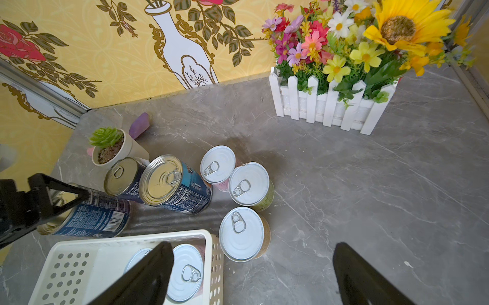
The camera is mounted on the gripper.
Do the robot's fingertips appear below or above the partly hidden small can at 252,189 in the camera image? below
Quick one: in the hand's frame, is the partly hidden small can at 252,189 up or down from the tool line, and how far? down by 10 centimetres
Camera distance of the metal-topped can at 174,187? about 29 centimetres
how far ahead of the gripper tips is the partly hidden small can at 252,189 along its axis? about 18 centimetres
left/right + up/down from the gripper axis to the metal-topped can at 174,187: left by 13 centimetres, down by 9 centimetres
